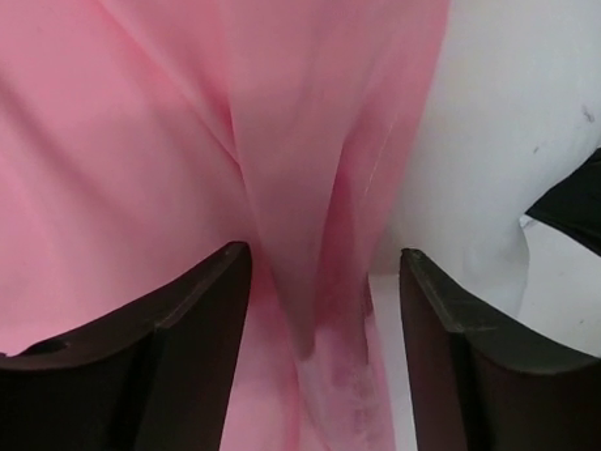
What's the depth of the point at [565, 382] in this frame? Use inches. Approx. 1.6 in.
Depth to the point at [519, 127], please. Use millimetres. Approx. 150 mm.
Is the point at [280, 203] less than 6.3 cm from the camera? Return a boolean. False
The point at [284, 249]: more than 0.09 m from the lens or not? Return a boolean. True
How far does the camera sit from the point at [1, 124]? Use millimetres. Approx. 143 mm.
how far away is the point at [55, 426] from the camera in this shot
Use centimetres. Approx. 5.6 cm.
